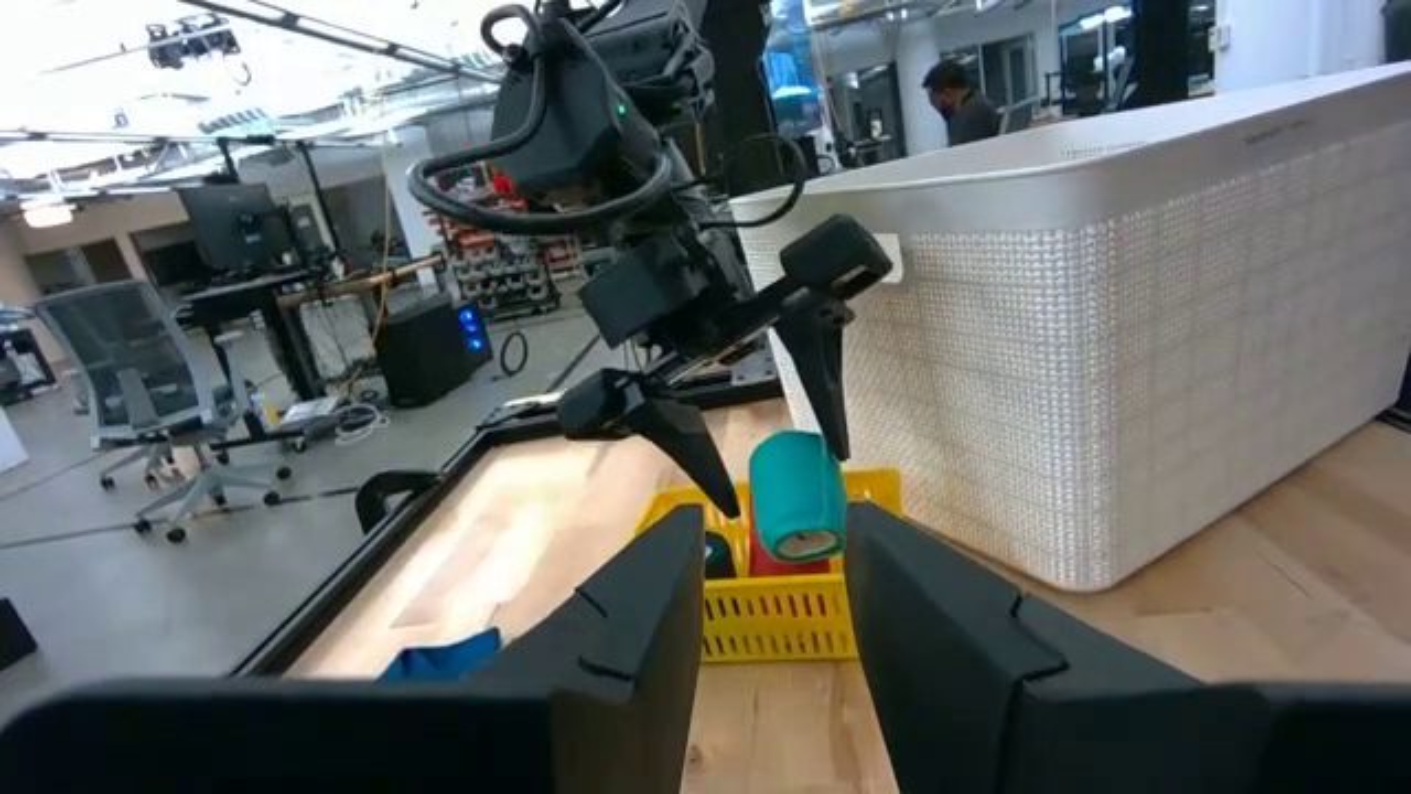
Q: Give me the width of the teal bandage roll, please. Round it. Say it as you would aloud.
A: Five centimetres.
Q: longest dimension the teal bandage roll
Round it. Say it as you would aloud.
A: Seven centimetres.
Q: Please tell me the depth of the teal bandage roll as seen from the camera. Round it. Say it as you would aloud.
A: Thirty-five centimetres.
